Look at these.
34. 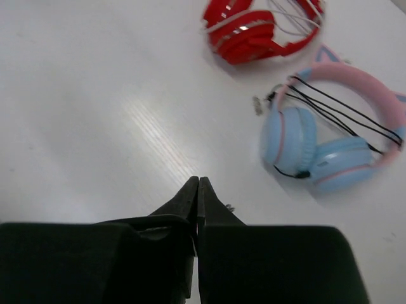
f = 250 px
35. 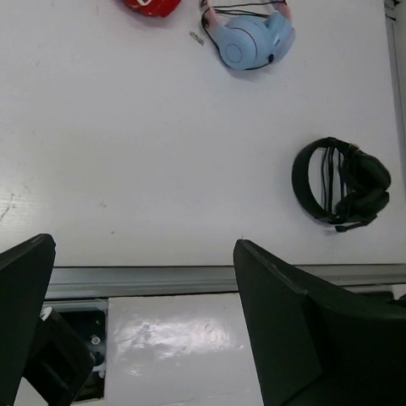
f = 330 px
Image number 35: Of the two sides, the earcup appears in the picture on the right.
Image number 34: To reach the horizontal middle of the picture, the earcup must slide left.
